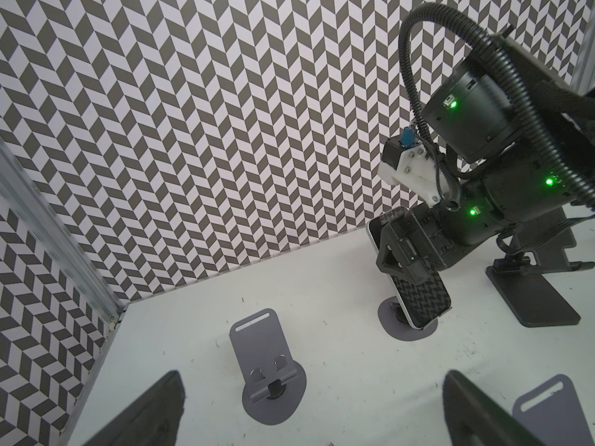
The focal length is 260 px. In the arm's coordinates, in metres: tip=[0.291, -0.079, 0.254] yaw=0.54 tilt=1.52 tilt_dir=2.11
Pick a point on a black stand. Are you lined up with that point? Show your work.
Black stand: at (528, 299)
Spot straight below the gripper: below the image
Error right in the image ≈ 0.282 m
Error up in the image ≈ 0.218 m
Image right, in the arm's axes = (cos(yaw), sin(yaw)) = (cos(0.54), sin(0.54)) = (0.858, 0.514)
Image up, in the arm's axes = (-sin(yaw), cos(yaw)) = (-0.514, 0.858)
Move = error right × image right + error up × image up = 0.282 × (0.858, 0.514) + 0.218 × (-0.514, 0.858) = (0.130, 0.332) m
New position = tip + move = (0.291, -0.079) + (0.130, 0.332) = (0.421, 0.253) m
Length of the move = √(0.130² + 0.332²) = 0.357 m
Lined up (within 0.02 m)? 0.357 ≥ 0.02, so no
